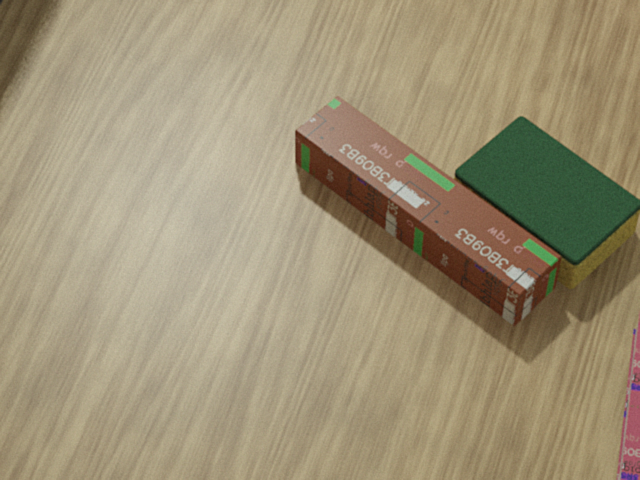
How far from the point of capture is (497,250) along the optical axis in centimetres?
129.6

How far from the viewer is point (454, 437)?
1256 mm

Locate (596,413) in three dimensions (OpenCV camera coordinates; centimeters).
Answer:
(17.7, 11.1, 126.8)

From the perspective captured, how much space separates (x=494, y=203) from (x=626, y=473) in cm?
21.7

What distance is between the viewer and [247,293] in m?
1.319

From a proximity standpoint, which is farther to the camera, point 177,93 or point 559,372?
point 177,93

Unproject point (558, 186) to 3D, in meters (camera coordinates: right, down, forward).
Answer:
(0.160, -0.036, 1.332)

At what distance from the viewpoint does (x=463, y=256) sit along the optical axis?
1.296 meters

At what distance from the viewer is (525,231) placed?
1.306 meters

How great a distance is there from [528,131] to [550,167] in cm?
3.4

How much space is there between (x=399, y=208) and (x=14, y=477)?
0.307 meters

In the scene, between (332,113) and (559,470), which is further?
(332,113)

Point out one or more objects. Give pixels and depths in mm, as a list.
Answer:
- box [427,210]: 1315 mm

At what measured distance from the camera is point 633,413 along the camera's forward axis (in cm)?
122.8

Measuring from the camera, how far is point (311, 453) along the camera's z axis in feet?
4.095

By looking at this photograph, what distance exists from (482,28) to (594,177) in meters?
0.180

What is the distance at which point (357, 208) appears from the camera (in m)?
1.359

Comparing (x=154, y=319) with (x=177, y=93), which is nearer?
(x=154, y=319)
